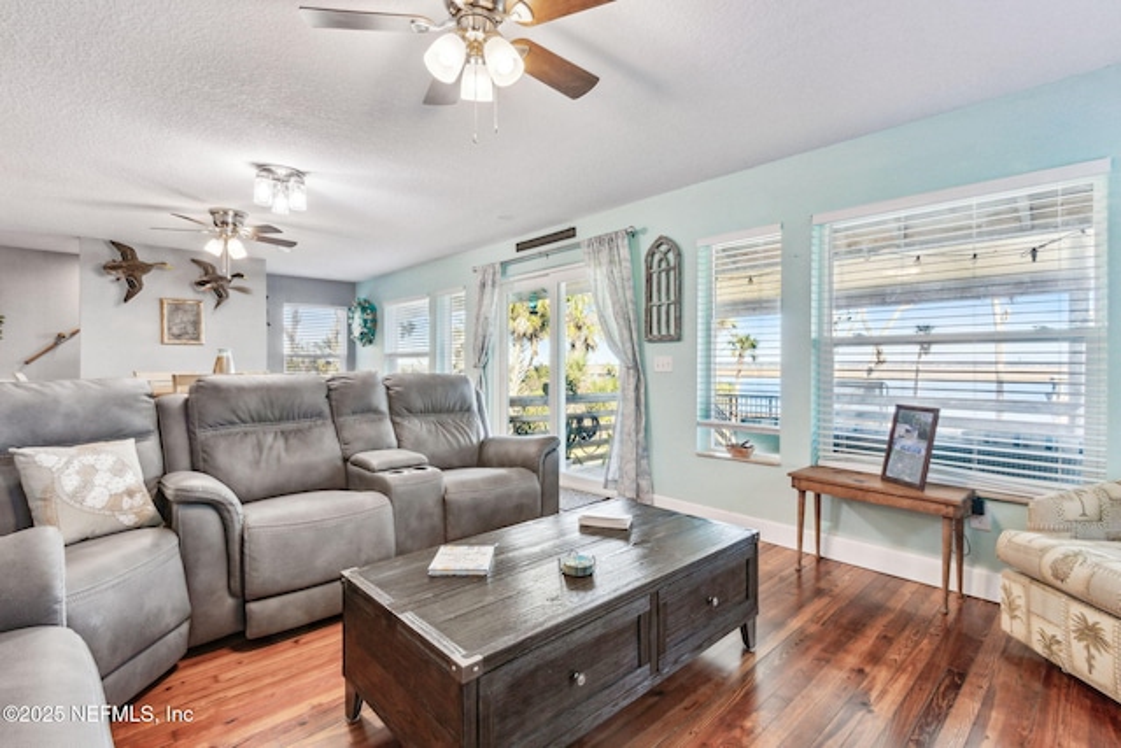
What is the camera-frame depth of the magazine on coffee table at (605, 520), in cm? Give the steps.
Opposite edges: (578, 519), (632, 522)
Physical span parallel to the image plane ~ 22.3 cm
Span in the image = sqrt((632 - 578)**2 + (522 - 519)**2) = 54 px
Focal length ~ 520 px
Distance = focal length * physical span / span in the image = 520 * 22.3 / 54 = 214.7 cm
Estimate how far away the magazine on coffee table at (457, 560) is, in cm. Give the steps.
Opposite edges: (431, 561), (493, 560)
Physical span parallel to the image plane ~ 20.7 cm
Span in the image = sqrt((493 - 431)**2 + (561 - 560)**2) = 62 px
Distance = focal length * physical span / span in the image = 520 * 20.7 / 62 = 173.6 cm
